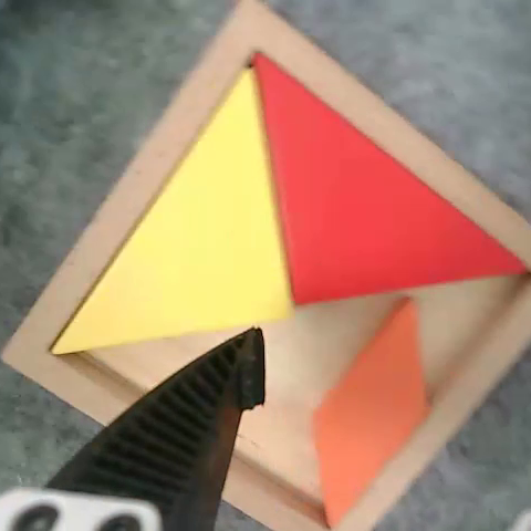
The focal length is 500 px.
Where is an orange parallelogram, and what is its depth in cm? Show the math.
Location: (370, 422)
Opposite edges: (335, 386), (406, 442)
Span in the image = sqrt((406 - 335)^2 + (442 - 386)^2) = 90 px
True span: about 2.9 cm
Distance from the camera = focal length * true span / span in the image = 500 * 2.9 / 90 = 16.1 cm
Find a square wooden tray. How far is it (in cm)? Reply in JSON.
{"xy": [138, 188], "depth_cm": 13.9}
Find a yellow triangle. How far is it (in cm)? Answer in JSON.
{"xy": [194, 243], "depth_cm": 14.4}
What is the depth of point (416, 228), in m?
0.15
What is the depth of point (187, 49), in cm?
14.1
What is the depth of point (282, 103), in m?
0.14
